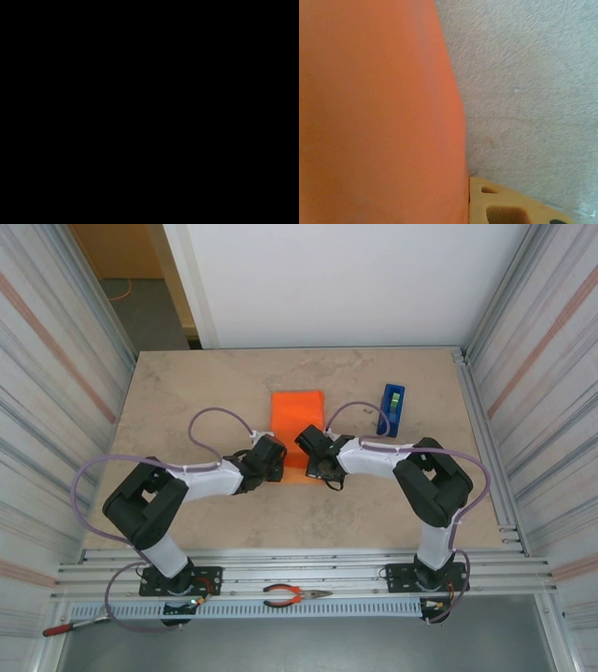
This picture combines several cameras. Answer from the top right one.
What is the true 3D distance from the spot at (451,37) to the paper @ (354,107) (mm)?
40 millimetres

How far is the paper @ (354,107) from me, looking through this camera (mm)?
86 millimetres

Could you estimate how far the spot at (526,72) is from the camera (mm)?
85 millimetres

Looking at this photo, what's the depth of the spot at (585,133) (mm)?
84 millimetres

i need the depth for the spot at (424,73)
(in mm)
86 millimetres

Depth of the spot at (536,149) from the viewer (mm)?
89 millimetres

distance from camera to the spot at (590,127) (mm)?
83 millimetres

